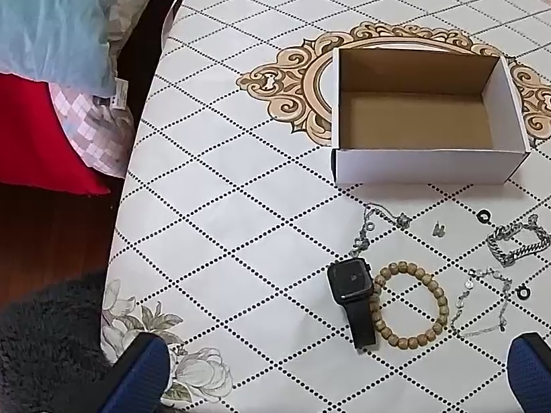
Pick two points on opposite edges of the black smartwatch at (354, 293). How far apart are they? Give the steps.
Actual size ~ 7.7 cm
Edges: (345, 259), (368, 346)
Size in pixels = sqrt((368 - 345)**2 + (346 - 259)**2) = 90 px
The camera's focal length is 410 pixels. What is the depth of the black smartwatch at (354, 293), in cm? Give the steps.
Distance = focal length * actual size / size in pixels = 410 * 7.7 / 90 = 35.1 cm
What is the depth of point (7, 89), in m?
0.450
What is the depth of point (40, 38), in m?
0.384
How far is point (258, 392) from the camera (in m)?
0.336
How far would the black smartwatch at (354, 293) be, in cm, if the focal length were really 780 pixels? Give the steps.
Distance = focal length * actual size / size in pixels = 780 * 7.7 / 90 = 66.7 cm
